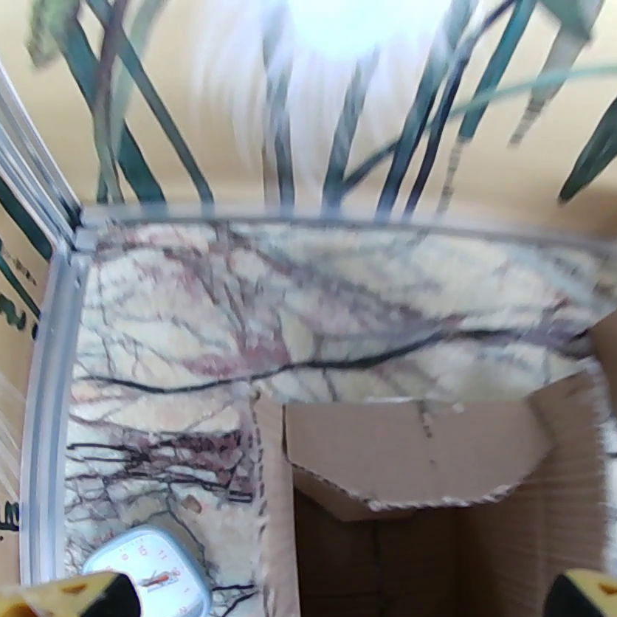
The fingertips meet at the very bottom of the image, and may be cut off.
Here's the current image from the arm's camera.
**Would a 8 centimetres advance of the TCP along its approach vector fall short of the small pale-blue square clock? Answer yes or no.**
yes

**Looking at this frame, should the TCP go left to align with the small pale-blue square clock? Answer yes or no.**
yes

